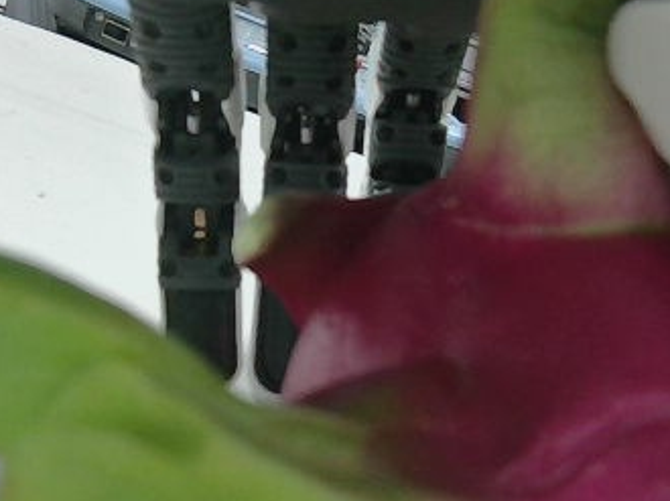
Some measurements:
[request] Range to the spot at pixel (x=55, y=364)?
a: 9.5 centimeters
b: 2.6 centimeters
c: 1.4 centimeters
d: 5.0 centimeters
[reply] a
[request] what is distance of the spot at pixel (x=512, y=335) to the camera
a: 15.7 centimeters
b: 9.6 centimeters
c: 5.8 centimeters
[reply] b
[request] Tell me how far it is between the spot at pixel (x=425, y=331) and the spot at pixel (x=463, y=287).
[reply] 0.6 centimeters
